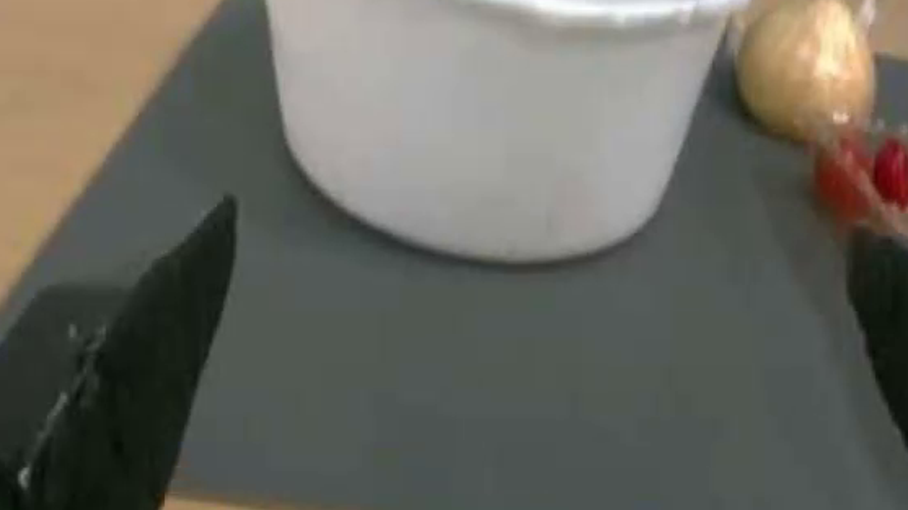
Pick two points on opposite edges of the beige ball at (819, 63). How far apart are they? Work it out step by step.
Physical size: about 7.3 cm
Edge pixels: (738, 91), (870, 47)
Apparent size = sqrt((870 - 738)^2 + (91 - 47)^2) = 139 px
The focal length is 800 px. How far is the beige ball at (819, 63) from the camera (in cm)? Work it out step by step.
Distance from the camera = focal length * physical size / apparent size = 800 * 7.3 / 139 = 42.0 cm
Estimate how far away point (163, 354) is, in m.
0.103
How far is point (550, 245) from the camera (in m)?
0.323
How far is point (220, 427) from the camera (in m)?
0.246
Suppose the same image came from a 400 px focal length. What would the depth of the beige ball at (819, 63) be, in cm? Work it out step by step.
Distance from the camera = focal length * physical size / apparent size = 400 * 7.3 / 139 = 21.0 cm
